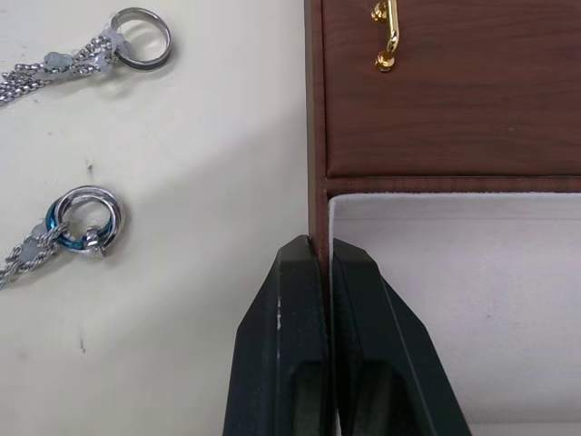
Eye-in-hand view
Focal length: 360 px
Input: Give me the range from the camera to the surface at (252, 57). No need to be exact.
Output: About 13cm.
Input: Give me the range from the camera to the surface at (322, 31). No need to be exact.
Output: About 9cm.
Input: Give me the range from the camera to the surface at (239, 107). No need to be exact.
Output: About 12cm.
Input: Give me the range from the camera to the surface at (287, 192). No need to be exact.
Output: About 12cm.
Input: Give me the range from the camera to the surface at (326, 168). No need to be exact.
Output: About 8cm.
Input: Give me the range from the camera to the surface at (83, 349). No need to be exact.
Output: About 10cm.
